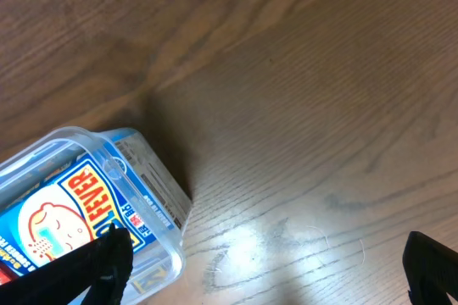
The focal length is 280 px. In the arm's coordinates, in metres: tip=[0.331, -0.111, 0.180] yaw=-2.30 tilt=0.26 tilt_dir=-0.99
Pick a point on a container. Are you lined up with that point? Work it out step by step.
Container: pixel (76, 157)
Going straight down, the gripper lands at: (255, 151)
Offset right in the picture ≈ -0.152 m
Offset up in the picture ≈ 0.004 m
Picture right, in the arm's axes = (cos(yaw), sin(yaw)) = (cos(-2.30), sin(-2.30)) = (-0.666, -0.746)
Picture up, in the arm's axes = (-sin(yaw), cos(yaw)) = (0.746, -0.666)
Move = offset right × picture right + offset up × picture up = -0.152 × (-0.666, -0.746) + 0.004 × (0.746, -0.666) = (0.104, 0.111) m
New position = tip + move = (0.331, -0.111) + (0.104, 0.111) = (0.435, 0.000) m
Distance to move = √(0.104² + 0.111²) = 0.152 m
Lined up (within 0.02 m)? 0.152 ≥ 0.02, so no
